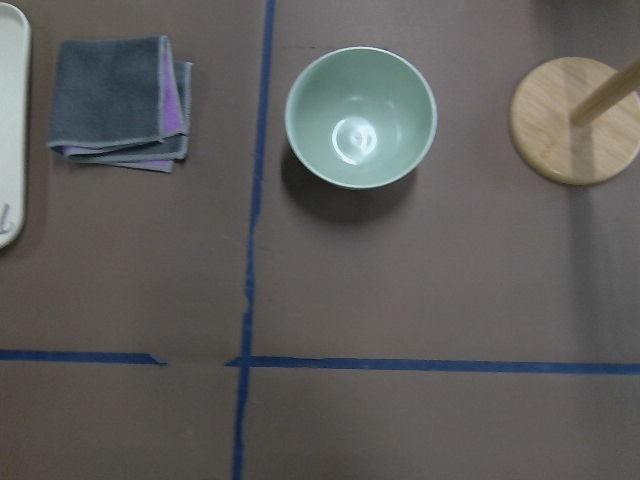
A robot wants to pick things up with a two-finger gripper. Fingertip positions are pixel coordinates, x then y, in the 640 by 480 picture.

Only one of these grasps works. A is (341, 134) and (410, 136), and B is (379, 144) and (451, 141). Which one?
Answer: B

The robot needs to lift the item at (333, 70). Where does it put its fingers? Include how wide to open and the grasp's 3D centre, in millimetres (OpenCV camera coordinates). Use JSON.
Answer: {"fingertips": [[342, 203], [351, 148]], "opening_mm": 54, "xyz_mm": [24, -60, 439]}

